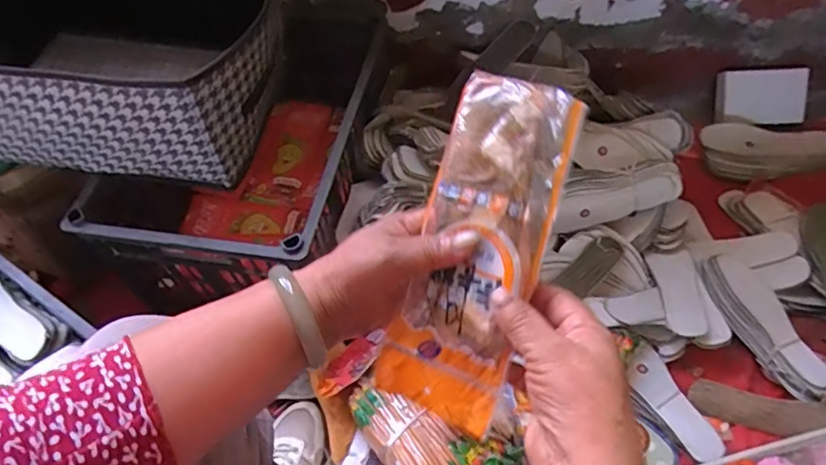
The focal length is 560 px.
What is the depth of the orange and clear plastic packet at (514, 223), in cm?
35.8
